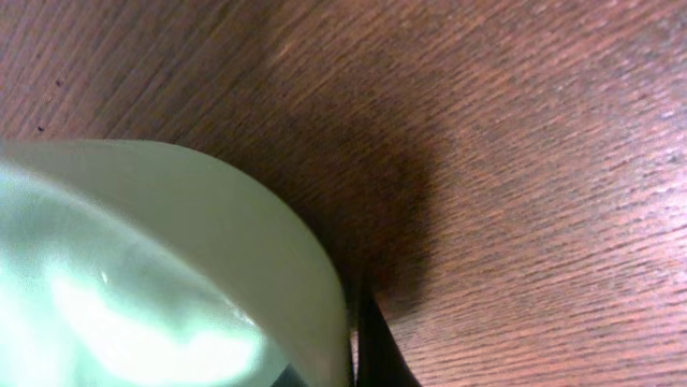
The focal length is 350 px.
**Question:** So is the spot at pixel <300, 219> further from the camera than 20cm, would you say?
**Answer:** no

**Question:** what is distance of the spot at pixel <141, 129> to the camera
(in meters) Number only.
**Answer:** 0.102

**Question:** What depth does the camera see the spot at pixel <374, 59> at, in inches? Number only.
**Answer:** 2.9

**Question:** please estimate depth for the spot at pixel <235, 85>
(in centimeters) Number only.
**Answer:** 8.6

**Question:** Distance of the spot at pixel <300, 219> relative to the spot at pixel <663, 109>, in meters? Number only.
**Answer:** 0.073

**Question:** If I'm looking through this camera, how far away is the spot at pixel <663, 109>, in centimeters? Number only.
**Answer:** 5.9

